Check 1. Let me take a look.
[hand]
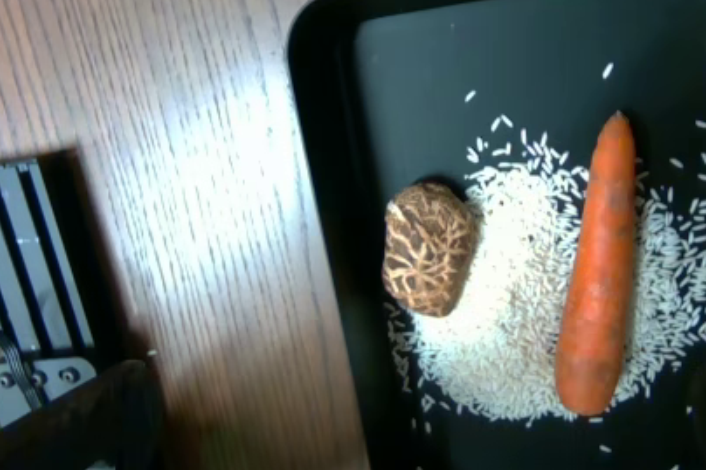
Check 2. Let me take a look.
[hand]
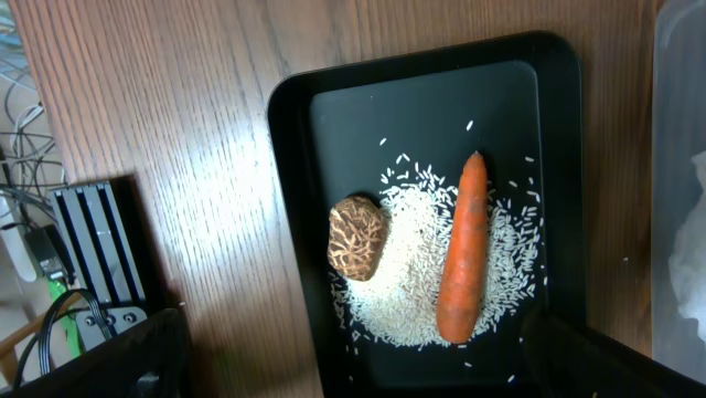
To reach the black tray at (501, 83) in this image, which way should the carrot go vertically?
Up
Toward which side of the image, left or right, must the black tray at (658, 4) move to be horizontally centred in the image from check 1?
Left
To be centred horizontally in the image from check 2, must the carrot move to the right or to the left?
Left
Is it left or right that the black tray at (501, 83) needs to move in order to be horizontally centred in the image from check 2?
Left
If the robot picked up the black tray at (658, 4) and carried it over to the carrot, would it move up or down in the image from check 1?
Down
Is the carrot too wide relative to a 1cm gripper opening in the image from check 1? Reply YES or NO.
YES
